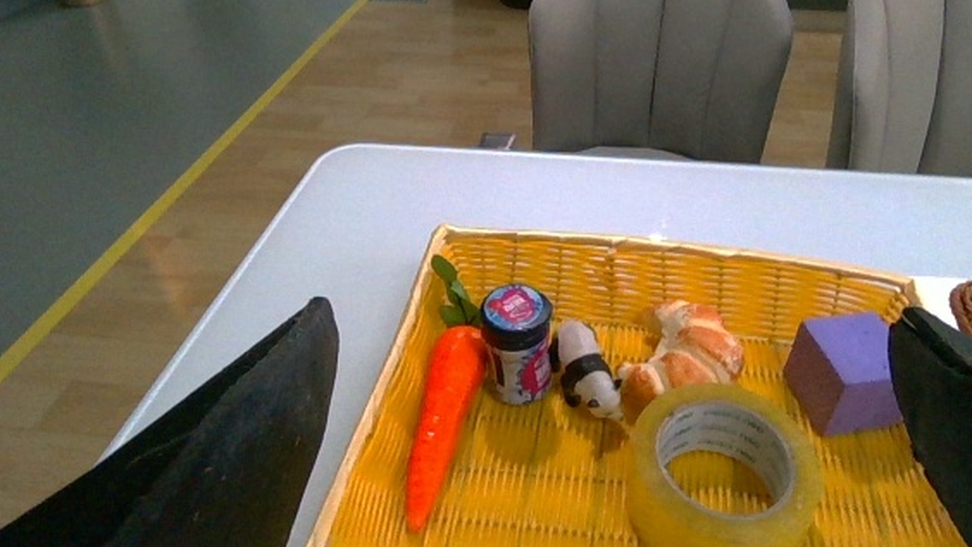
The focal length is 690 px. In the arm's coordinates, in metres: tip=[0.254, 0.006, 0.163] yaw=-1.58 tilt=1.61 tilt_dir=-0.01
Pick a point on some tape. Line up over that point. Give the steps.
Tape: at (709, 540)
Spot straight below the gripper: below the image
Offset right in the image ≈ 0.090 m
Offset up in the image ≈ 0.157 m
Image right, in the arm's axes = (cos(yaw), sin(yaw)) = (cos(-1.58), sin(-1.58)) = (-0.009, -1.000)
Image up, in the arm's axes = (-sin(yaw), cos(yaw)) = (1.000, -0.009)
Move = offset right × image right + offset up × image up = 0.090 × (-0.009, -1.000) + 0.157 × (1.000, -0.009) = (0.156, -0.091) m
Target = tip + move = (0.254, 0.006) + (0.156, -0.091) = (0.410, -0.085) m
Distance to move = √(0.156² + (-0.091)²) = 0.181 m
Lined up already (within 0.02 m)? 0.181 ≥ 0.02, so no
